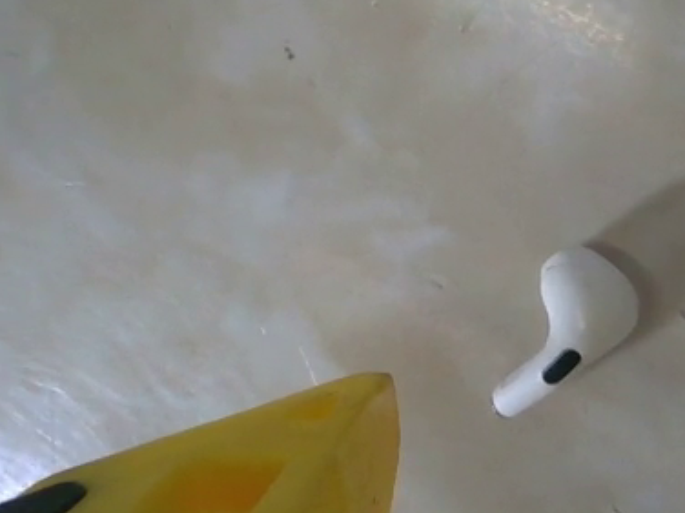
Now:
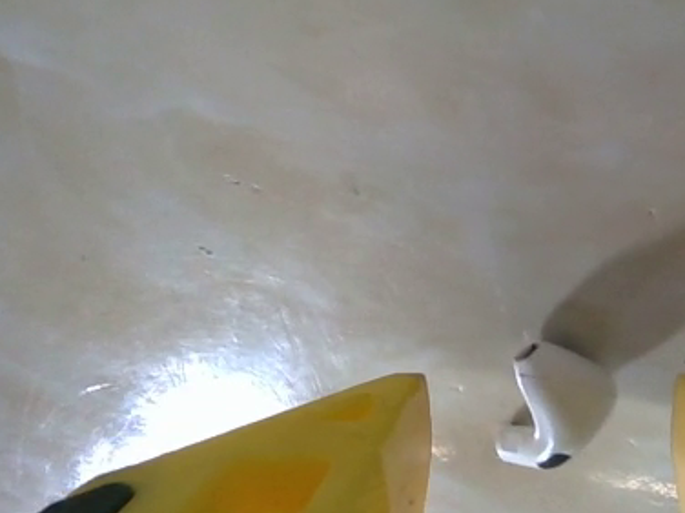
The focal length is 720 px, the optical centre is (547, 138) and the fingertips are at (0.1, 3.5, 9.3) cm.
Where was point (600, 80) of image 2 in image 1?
out of view
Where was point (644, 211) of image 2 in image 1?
out of view
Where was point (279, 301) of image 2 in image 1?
[325, 127]
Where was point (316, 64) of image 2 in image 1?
out of view
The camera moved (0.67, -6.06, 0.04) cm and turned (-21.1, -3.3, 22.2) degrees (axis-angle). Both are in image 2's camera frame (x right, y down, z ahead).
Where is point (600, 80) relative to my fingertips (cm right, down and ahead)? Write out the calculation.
Same point in image 1: out of view, so can't triangulate
Depth ~ 8.8 cm
Right of the camera = (x - centre x) * depth / focal length = (600 - 547) * 8.8 / 720 = 0.6 cm
Down from the camera = (y - centre y) * depth / focal length = (80 - 138) * 8.8 / 720 = -0.7 cm
From the fingertips = (right, down, depth) - fingertips = (0.6, -0.7, 8.8) - (0.1, 3.5, 9.3) = (0.5, -4.2, -0.5) cm
Would the fingertips close on that exact spot? no
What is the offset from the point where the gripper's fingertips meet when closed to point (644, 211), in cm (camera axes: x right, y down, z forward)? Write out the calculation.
Same point in image 1: out of view, so can't triangulate
Depth ~ 9.8 cm
Right of the camera = (x - centre x) * depth / focal length = (644 - 547) * 9.8 / 720 = 1.3 cm
Down from the camera = (y - centre y) * depth / focal length = (211 - 138) * 9.8 / 720 = 1.0 cm
From the fingertips = (right, down, depth) - fingertips = (1.3, 1.0, 9.8) - (0.1, 3.5, 9.3) = (1.2, -2.5, 0.5) cm
Would the fingertips close on that exact spot? no
